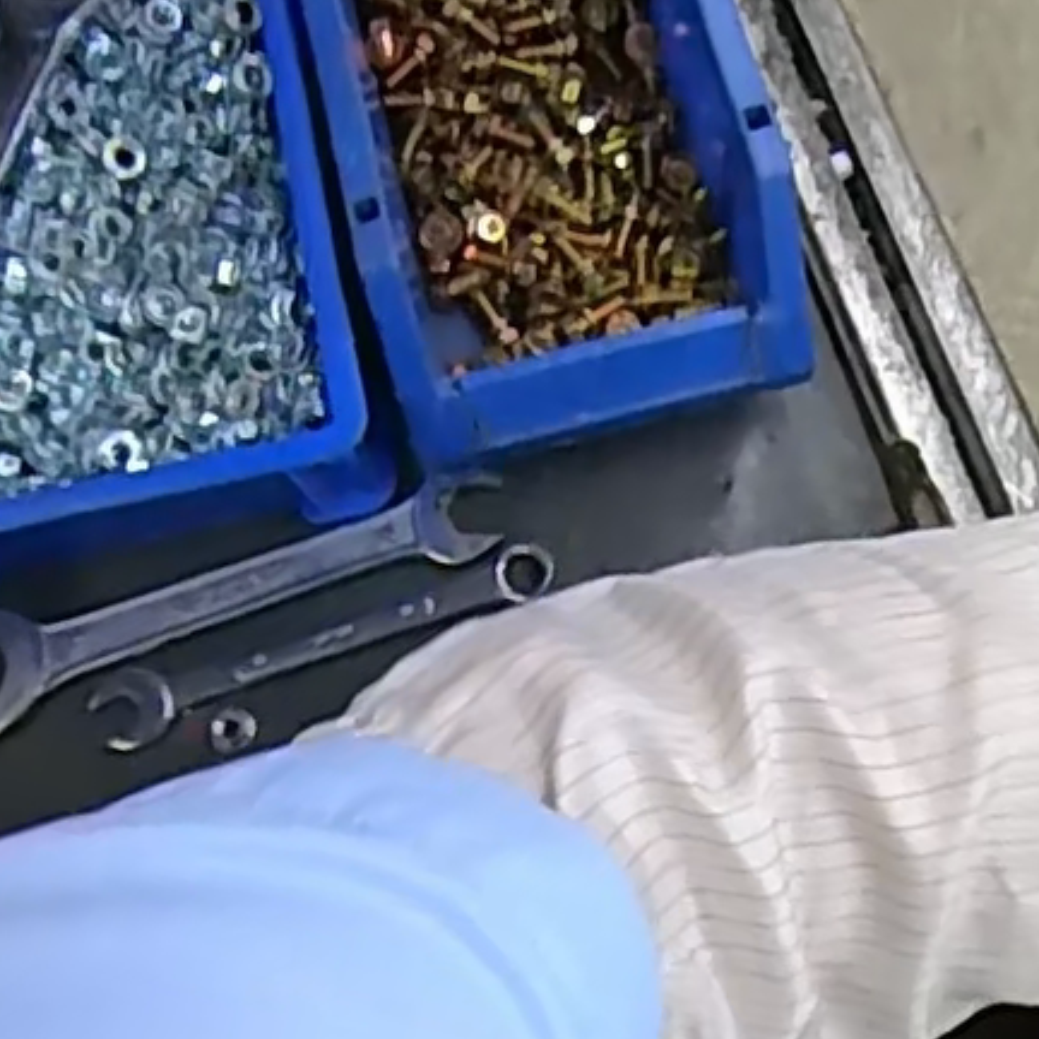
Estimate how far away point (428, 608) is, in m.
0.397
